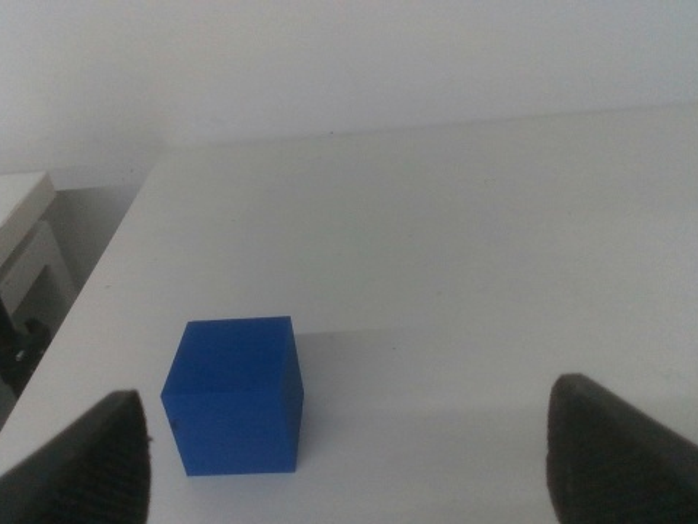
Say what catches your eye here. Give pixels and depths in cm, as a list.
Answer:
- blue cube (236, 396): 25.1 cm

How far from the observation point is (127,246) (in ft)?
1.513

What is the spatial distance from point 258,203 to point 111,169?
0.658 ft

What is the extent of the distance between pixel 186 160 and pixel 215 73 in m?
0.080

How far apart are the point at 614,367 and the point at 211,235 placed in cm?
27.7

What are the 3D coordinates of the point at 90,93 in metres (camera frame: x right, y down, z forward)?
(-0.229, -0.149, 0.583)

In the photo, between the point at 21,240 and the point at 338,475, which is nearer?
the point at 338,475

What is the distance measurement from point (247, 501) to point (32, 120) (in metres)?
0.465

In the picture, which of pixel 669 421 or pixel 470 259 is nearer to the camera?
pixel 669 421

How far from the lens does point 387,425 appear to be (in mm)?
302

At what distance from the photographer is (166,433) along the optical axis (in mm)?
306

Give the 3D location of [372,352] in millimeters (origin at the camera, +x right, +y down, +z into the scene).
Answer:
(13, 48, 344)

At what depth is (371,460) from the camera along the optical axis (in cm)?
28.5

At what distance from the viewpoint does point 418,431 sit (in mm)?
297

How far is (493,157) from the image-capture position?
0.535 metres

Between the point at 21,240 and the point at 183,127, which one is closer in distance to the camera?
the point at 21,240

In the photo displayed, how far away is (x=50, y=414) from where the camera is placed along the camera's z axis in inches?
12.63

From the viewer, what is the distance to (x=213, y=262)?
43.4 cm
